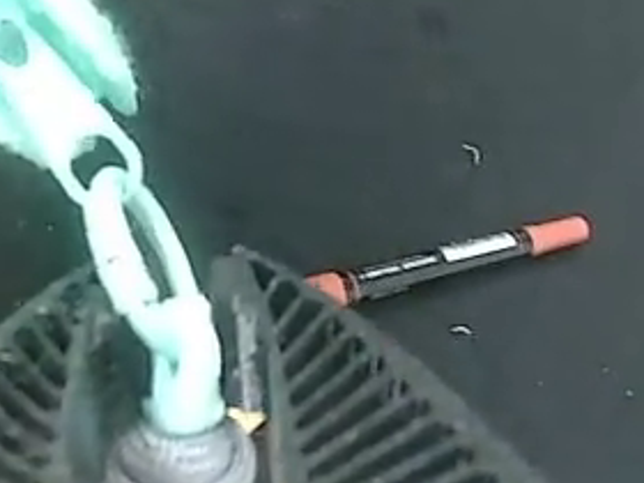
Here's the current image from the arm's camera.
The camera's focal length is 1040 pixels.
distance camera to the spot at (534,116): 38.7 cm
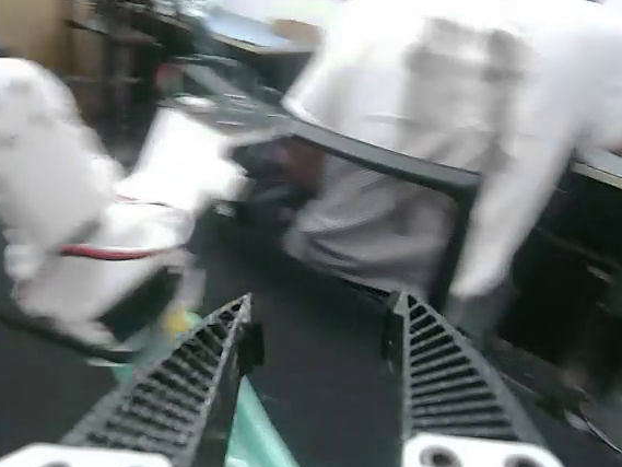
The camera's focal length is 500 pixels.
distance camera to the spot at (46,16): 214.8 cm
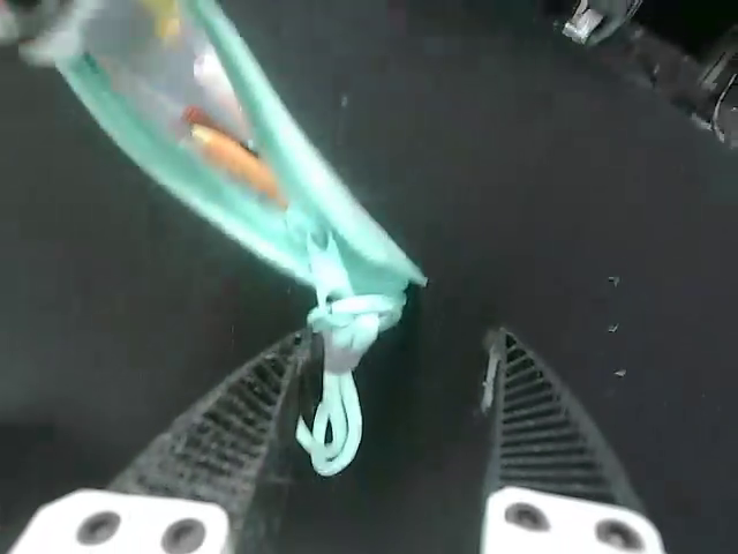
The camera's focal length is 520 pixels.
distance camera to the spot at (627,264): 34.8 cm
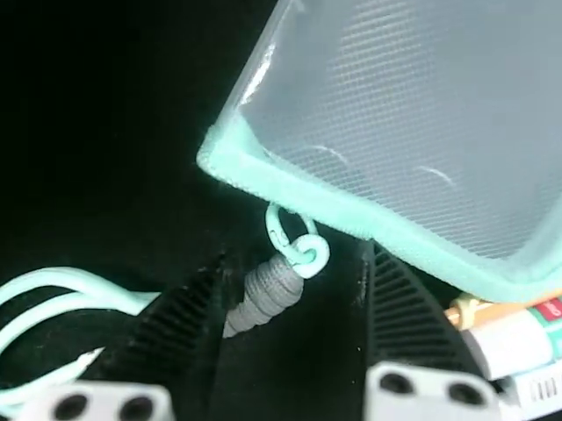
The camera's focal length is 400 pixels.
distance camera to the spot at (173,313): 9.8 cm
